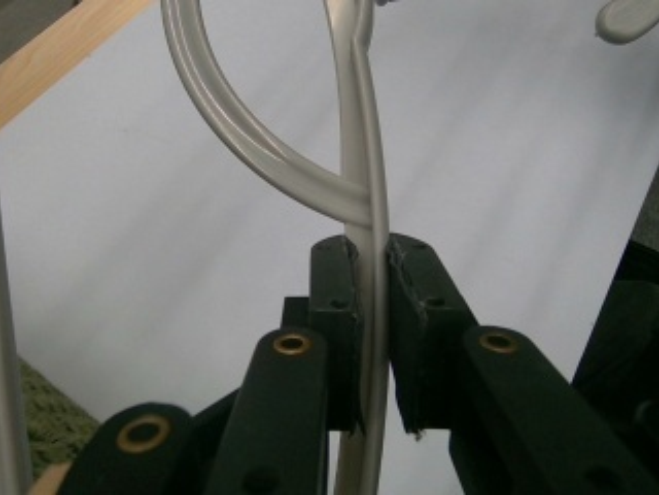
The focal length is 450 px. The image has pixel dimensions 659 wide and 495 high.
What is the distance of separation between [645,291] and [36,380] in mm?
500

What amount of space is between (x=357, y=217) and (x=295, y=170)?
20 millimetres

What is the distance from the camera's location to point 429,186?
0.361m

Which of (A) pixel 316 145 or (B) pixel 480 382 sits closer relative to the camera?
(B) pixel 480 382

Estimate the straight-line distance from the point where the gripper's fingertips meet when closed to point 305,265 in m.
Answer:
0.220

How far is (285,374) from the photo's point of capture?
0.066 m

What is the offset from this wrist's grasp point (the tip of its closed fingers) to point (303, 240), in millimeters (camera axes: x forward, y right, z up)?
(227, -27, 13)

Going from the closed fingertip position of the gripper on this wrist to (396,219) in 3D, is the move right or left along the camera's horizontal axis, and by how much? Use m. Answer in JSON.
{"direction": "right", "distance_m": 0.044}

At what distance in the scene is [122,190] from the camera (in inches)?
14.23

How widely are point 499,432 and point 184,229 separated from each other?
1.047 ft

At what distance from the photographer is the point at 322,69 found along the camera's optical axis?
16.47 inches

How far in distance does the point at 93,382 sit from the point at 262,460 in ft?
0.967

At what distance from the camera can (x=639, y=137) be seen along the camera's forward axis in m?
0.381

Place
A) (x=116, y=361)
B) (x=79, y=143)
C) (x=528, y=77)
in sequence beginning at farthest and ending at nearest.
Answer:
(x=528, y=77), (x=79, y=143), (x=116, y=361)

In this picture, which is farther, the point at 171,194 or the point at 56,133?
the point at 56,133

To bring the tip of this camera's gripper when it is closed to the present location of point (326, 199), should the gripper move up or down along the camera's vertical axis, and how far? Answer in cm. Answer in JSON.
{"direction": "up", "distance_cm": 2.0}

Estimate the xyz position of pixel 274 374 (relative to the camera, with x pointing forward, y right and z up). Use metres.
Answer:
(0.066, -0.008, -0.019)

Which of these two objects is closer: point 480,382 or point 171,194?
point 480,382

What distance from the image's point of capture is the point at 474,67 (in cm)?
41.8

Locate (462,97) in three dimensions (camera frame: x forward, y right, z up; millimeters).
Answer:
(402, 119, 134)

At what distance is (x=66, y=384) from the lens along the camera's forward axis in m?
0.294

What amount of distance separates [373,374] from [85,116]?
1.322 feet

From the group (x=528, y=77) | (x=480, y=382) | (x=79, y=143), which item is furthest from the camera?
(x=528, y=77)

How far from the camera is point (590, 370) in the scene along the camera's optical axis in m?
0.393

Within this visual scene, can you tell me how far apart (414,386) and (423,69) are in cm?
39.4

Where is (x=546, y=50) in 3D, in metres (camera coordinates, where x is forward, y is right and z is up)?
(0.425, 0.206, 0.187)

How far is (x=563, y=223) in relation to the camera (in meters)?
0.345
